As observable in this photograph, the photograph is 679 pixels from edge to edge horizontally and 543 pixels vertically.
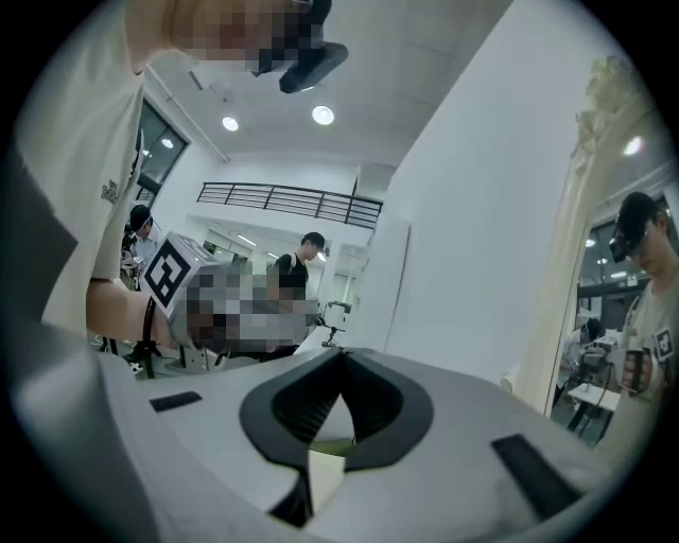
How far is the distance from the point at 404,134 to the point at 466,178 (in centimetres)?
400.4

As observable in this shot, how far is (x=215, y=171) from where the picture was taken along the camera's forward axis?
14.149 feet

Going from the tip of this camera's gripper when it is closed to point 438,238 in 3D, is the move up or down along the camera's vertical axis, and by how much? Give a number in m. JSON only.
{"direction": "up", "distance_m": 0.196}

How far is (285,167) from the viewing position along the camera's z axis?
163.15 inches

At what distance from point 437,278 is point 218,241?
7039 mm

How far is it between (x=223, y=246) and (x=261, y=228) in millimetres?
2779

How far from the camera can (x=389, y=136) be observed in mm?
3165

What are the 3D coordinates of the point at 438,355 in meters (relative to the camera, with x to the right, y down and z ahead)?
(0.333, 0.295, 0.452)

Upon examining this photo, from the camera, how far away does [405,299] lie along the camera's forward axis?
926mm

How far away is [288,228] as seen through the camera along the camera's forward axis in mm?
3722

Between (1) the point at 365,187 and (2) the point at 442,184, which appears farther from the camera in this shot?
(1) the point at 365,187

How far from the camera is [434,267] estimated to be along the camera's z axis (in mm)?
658

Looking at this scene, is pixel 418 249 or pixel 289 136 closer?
pixel 418 249

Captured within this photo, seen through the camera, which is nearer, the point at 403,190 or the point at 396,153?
the point at 403,190

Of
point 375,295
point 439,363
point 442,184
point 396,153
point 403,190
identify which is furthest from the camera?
point 396,153

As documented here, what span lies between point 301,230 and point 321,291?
150.7 cm

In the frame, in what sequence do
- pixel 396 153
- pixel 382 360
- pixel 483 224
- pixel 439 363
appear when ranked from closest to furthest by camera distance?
1. pixel 382 360
2. pixel 483 224
3. pixel 439 363
4. pixel 396 153

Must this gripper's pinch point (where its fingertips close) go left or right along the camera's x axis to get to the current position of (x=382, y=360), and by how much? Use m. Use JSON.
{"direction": "right", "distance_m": 0.032}

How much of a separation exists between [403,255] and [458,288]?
68.0cm

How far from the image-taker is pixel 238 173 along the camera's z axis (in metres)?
4.216

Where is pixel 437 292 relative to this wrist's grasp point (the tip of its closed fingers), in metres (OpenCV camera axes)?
(0.401, 0.041, 0.478)

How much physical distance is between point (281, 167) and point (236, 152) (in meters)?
1.892

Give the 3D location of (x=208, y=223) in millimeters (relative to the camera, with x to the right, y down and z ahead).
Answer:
(-4596, -1595, 4555)

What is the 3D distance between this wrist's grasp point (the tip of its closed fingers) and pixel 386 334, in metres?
1.049

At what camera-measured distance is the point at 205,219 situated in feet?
13.560

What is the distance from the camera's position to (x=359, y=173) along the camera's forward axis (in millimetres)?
3977

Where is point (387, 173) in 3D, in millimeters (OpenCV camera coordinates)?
(1344, -2694, 4024)
